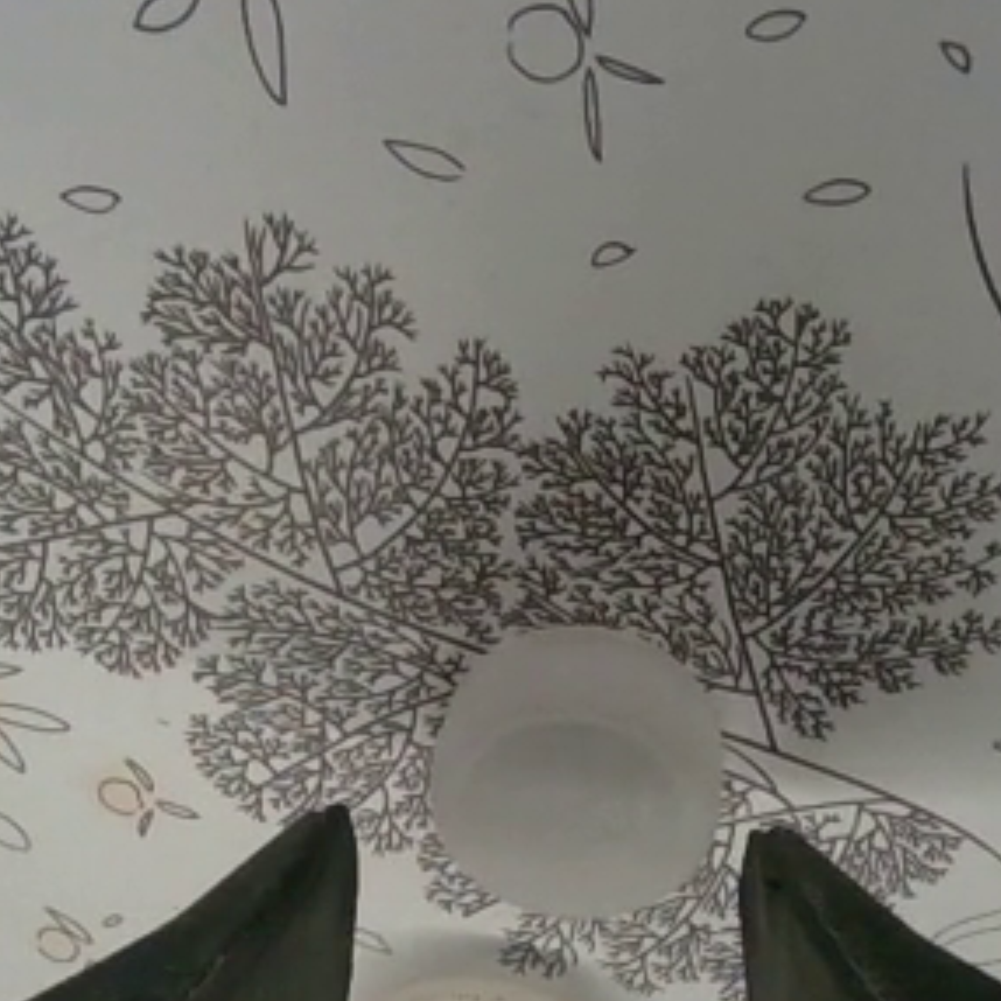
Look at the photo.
the small round white plastic cap seen at (575, 754)_width	0.031 metres
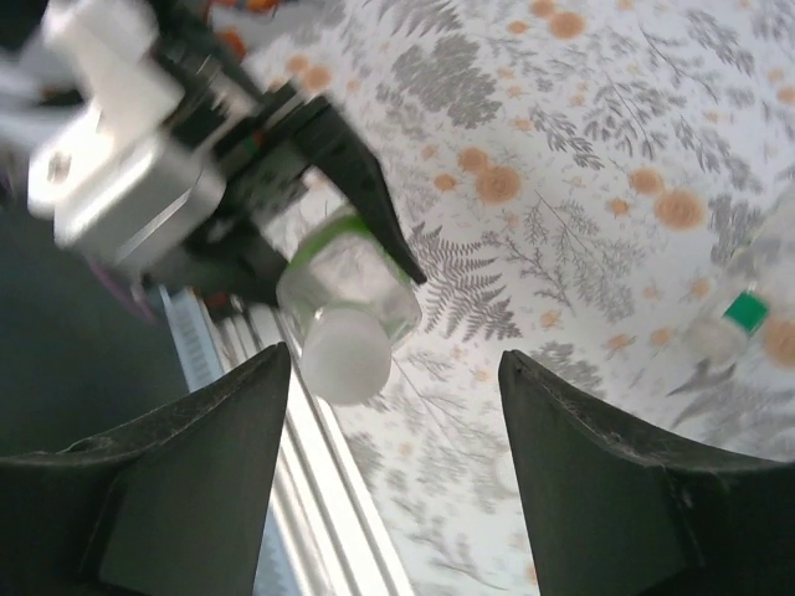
the white cap seen at (345, 354)_width	0.032 metres
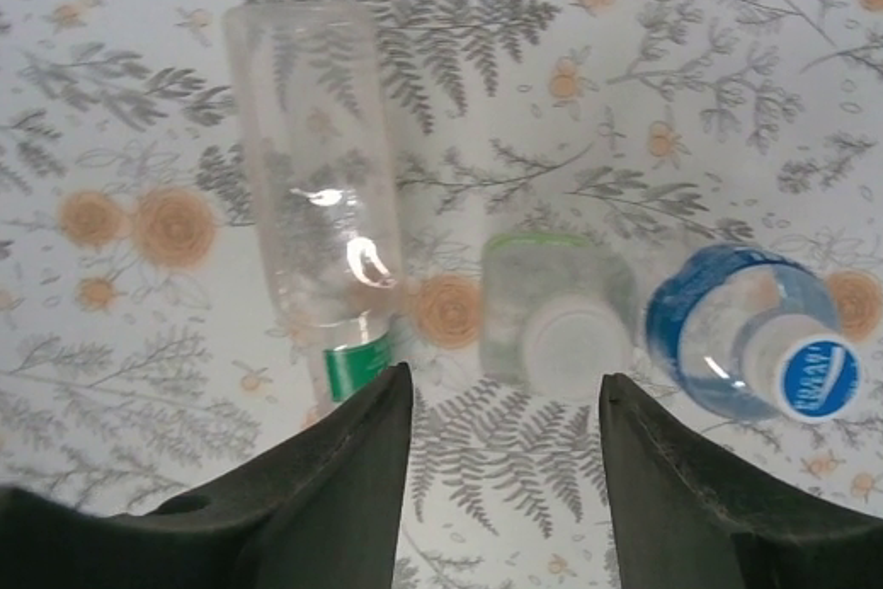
the blue label seen at (822, 370)_width	0.024 metres
